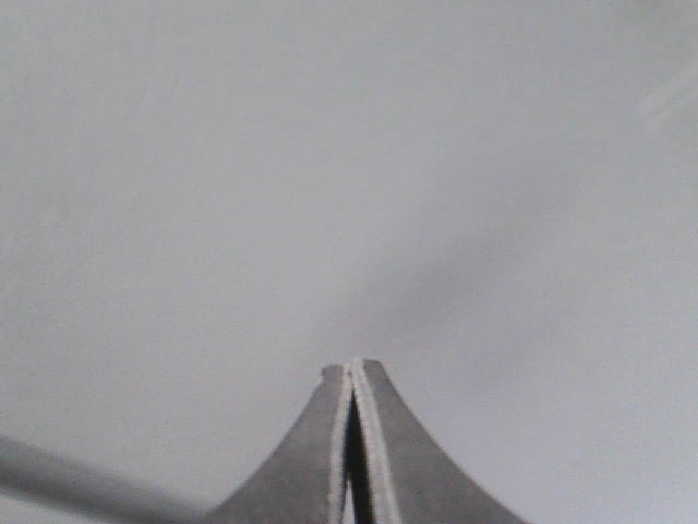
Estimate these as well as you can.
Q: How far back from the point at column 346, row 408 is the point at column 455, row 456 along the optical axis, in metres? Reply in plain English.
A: With the point at column 346, row 408 set to zero depth, the point at column 455, row 456 sits at 0.238 metres.
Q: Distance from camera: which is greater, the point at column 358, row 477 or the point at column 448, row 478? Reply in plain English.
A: Comparing how far the point at column 358, row 477 and the point at column 448, row 478 are from the camera, the farther is the point at column 358, row 477.
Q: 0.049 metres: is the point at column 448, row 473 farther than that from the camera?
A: yes
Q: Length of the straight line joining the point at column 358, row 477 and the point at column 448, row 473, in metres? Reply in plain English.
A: The actual distance between the point at column 358, row 477 and the point at column 448, row 473 is close to 0.028 metres.
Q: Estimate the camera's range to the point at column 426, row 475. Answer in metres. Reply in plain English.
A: Seen from the camera, the point at column 426, row 475 lies at a depth of 0.071 metres.
